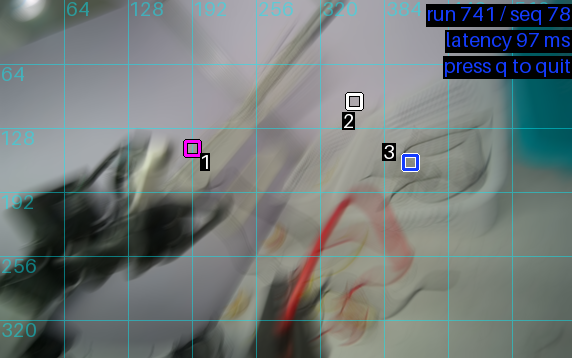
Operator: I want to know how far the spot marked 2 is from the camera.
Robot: 26.6 inches
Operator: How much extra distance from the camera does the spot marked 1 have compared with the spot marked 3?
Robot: 11.3 inches
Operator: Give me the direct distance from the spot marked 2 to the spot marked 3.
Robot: 11.6 inches
